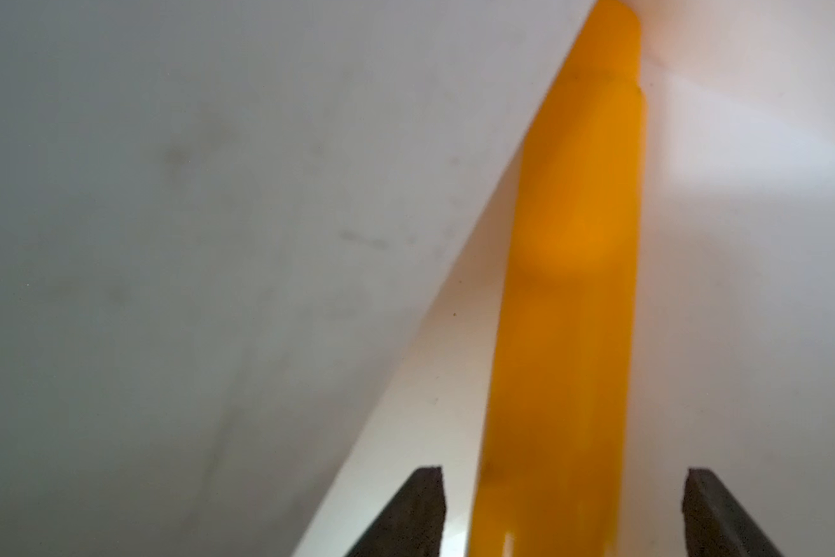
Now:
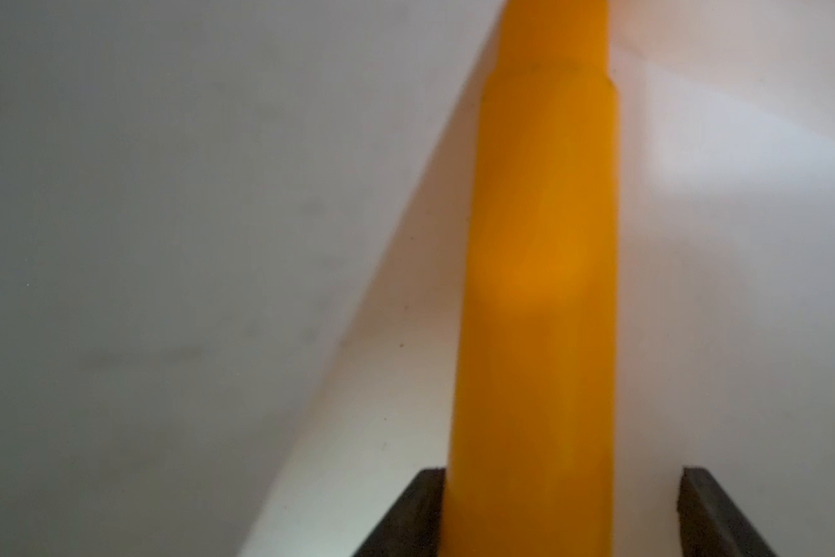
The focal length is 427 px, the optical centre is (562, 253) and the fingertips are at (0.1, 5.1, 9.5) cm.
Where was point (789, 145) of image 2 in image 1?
[803, 152]
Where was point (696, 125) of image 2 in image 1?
[717, 124]
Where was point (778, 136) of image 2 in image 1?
[792, 144]
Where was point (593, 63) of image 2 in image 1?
[625, 73]
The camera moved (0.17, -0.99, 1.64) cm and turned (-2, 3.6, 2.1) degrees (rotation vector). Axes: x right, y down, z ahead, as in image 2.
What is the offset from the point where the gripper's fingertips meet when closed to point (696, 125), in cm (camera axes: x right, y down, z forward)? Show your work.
Same point in image 1: (717, 124)
Lens distortion: small, but non-square pixels can throw off triangulation
Depth by eye ~ 10.6 cm
Right of the camera ~ 3.3 cm
Down from the camera ~ -3.0 cm
Offset = (right, down, depth) - fingertips = (3.3, -3.0, 10.6) - (0.1, 5.1, 9.5) = (3.2, -8.1, 1.1) cm
Between the fingers? no
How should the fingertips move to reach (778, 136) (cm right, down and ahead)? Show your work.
Same point in image 1: (792, 144)
Lens distortion: small
With the camera's turn undone = (792, 144) rotated by (2, -3.6, -2.1) degrees = (756, 124)
Shift in x = 756 - 778 = -22 px
Pixels from centre = 756 - 562 = 194 px
Depth = (focal length * move right - pixels from centre * move ahead) / shift = (427 * 0.17 - 194 * 1.64) / (-22) = (72.59 - 318.16) / (-22) = -245.57 / (-22) = 11.2 cm
Right of the camera ~ 5.7 cm
Down from the camera ~ -2.8 cm
Offset = (right, down, depth) - fingertips = (5.7, -2.8, 11.2) - (0.1, 5.1, 9.5) = (5.6, -7.9, 1.7) cm
Between the fingers? no
